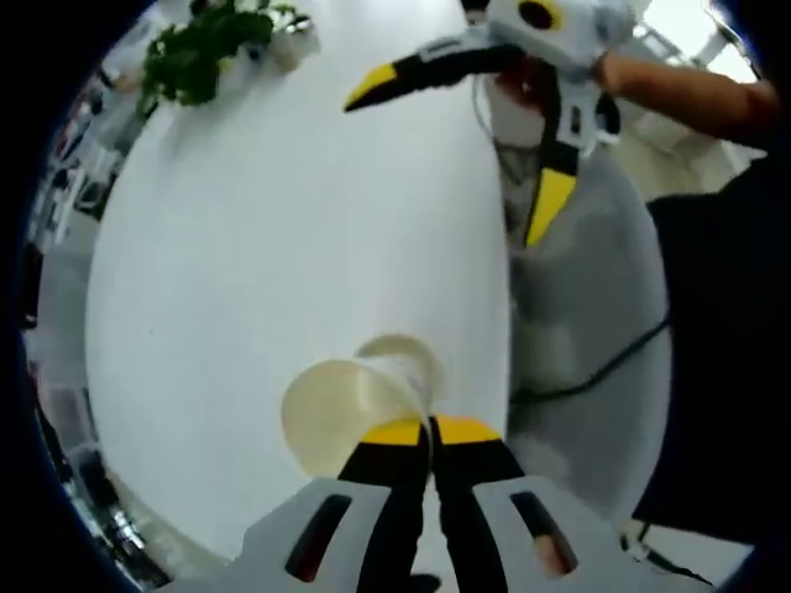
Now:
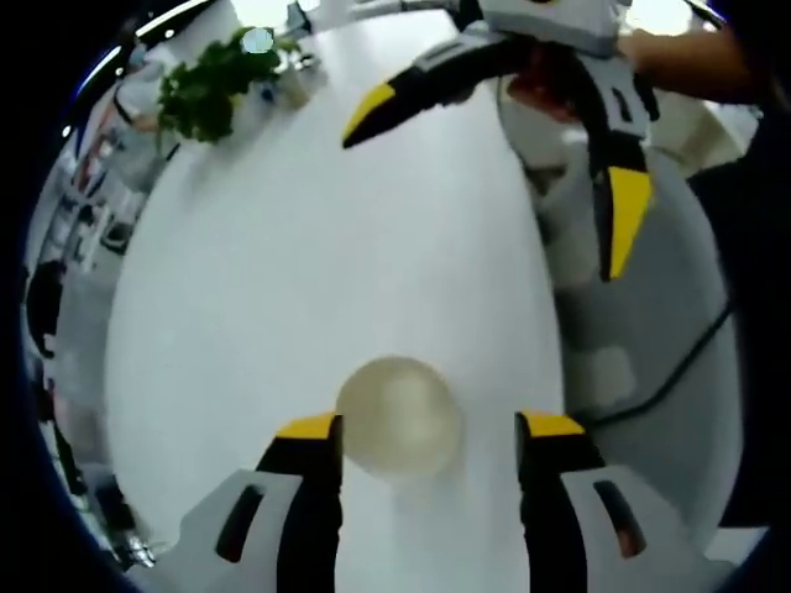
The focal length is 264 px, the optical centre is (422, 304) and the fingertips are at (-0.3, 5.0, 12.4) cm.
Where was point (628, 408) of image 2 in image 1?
[565, 388]
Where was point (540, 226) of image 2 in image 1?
[506, 213]
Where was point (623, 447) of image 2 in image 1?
[558, 423]
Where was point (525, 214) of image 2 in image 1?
[495, 200]
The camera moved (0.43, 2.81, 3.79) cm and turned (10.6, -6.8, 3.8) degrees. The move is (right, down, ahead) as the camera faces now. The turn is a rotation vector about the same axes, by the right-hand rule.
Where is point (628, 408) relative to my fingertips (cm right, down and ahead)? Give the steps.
Same point in image 1: (565, 388)
Lens distortion: too large to triangulate
Estimated depth: about 17.9 cm
Right of the camera: about 19.6 cm
Down from the camera: about 9.9 cm
From the fingertips = (right, down, depth) - fingertips = (19.6, 9.9, 17.9) - (-0.3, 5.0, 12.4) = (19.9, 4.9, 5.5) cm
Would closing now pinch that exact spot? no
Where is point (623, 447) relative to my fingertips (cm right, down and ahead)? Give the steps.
Same point in image 1: (558, 423)
Lens distortion: too large to triangulate
Estimated depth: about 16.9 cm
Right of the camera: about 19.3 cm
Down from the camera: about 13.8 cm
From the fingertips = (right, down, depth) - fingertips = (19.3, 13.8, 16.9) - (-0.3, 5.0, 12.4) = (19.6, 8.8, 4.5) cm
Would closing now pinch that exact spot? no
